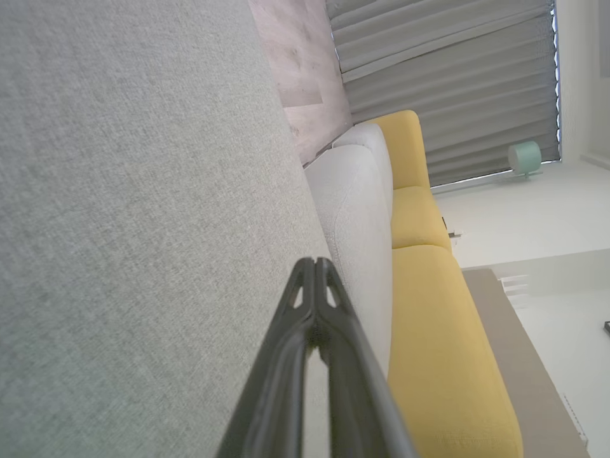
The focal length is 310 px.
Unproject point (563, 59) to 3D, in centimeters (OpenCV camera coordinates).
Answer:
(248.2, -163.5, 288.2)

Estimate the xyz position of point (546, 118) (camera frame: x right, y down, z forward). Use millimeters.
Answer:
(2496, -1146, 3130)

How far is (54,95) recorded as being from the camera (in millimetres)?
124

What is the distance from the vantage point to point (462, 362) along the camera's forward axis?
903 mm

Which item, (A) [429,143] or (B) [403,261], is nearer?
(B) [403,261]

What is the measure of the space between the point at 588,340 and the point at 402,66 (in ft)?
9.61

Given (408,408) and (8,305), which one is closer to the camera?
(8,305)

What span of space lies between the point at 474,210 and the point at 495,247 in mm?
757

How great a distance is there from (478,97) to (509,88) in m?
0.30

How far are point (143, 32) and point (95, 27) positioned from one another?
0.03 m

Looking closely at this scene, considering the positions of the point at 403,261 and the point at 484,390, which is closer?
the point at 484,390

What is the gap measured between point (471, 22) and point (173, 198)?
3826mm

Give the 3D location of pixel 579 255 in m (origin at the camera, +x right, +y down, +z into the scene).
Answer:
(1.586, 0.151, 1.709)

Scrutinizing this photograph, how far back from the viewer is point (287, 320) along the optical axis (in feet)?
0.25

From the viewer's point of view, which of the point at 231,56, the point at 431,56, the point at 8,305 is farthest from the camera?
the point at 431,56

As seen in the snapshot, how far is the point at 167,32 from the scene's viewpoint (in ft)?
0.65

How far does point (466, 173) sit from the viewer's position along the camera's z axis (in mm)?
3520

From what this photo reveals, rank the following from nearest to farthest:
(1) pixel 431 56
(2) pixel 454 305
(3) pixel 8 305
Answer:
(3) pixel 8 305 < (2) pixel 454 305 < (1) pixel 431 56

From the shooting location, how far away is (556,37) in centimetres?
285.0

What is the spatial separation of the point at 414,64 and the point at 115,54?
370.1cm

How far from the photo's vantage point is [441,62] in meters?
3.18

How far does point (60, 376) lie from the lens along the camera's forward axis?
0.354 ft

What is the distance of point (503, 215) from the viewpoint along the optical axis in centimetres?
243.6
